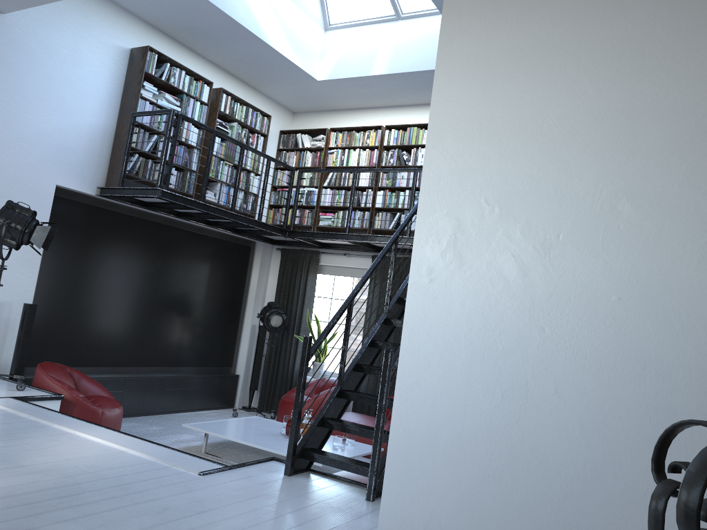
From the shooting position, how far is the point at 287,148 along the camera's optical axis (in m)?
9.12

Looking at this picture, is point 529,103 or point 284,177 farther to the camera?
point 284,177

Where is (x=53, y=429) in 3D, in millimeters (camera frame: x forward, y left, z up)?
(3984, 1954, -1232)

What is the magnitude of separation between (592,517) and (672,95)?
174 centimetres

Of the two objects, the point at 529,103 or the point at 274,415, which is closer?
the point at 529,103

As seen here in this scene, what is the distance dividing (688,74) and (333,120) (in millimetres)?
6922

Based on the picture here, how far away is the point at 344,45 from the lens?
7.97 m

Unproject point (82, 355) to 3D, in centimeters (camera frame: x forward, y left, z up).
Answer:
(669, 296, -125)

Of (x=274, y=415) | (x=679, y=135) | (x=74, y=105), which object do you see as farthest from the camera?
(x=274, y=415)

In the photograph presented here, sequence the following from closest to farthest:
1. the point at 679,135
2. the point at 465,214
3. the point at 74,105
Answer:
the point at 679,135 < the point at 465,214 < the point at 74,105

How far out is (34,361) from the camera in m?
6.22

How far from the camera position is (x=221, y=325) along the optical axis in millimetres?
8558

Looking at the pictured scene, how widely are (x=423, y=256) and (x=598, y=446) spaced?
43.9 inches

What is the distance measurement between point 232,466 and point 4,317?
136 inches

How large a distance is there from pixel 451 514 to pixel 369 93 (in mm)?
6455

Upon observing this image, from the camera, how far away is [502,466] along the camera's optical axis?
2617mm

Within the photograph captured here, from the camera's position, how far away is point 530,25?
2.91 m

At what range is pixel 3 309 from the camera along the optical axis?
5.80 meters

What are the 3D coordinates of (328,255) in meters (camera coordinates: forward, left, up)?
(8.76, 0.35, -0.22)

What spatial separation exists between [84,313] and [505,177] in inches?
213

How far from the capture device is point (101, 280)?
6.85m

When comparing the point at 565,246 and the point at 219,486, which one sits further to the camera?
the point at 219,486

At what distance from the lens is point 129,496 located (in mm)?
2907
